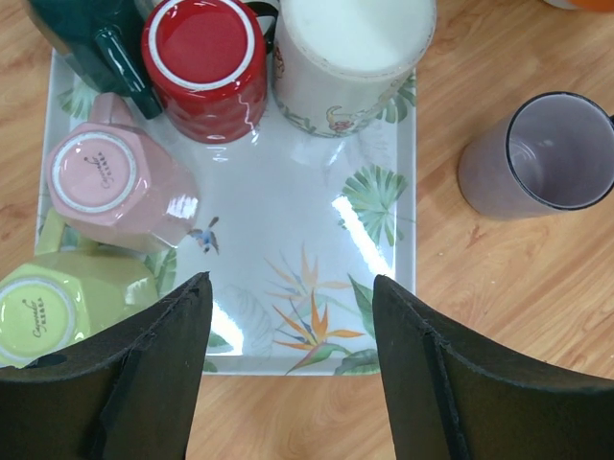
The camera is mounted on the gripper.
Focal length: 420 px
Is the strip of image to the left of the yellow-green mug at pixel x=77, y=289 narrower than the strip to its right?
yes
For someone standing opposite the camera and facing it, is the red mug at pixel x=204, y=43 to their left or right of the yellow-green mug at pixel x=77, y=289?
left
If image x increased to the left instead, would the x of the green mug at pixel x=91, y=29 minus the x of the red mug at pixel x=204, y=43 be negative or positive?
positive
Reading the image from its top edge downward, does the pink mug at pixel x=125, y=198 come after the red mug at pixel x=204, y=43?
yes
